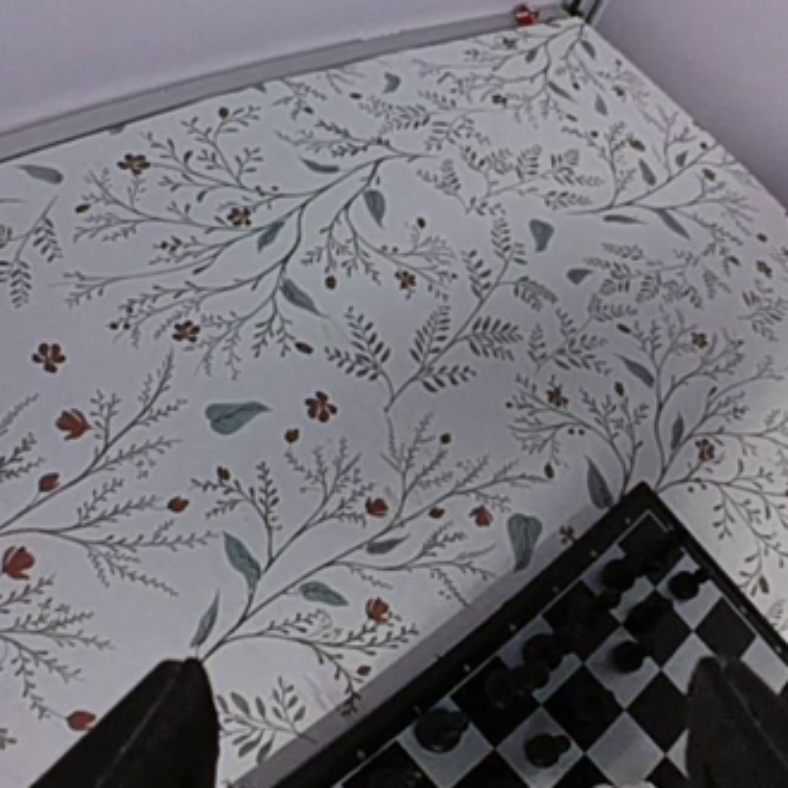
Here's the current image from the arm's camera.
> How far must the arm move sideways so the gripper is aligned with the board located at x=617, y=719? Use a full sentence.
The side-to-side move that centers the gripper on the board located at x=617, y=719 is 7.8 cm right.
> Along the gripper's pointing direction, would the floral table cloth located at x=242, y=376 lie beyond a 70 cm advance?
no
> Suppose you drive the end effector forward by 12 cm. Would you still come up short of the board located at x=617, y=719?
yes
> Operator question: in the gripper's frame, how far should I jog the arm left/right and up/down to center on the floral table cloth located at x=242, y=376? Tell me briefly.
You'd move 10.7 cm left and 12.8 cm down.
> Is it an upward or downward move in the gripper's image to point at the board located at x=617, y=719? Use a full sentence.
In the gripper's camera frame, the direction toward the board located at x=617, y=719 is down.
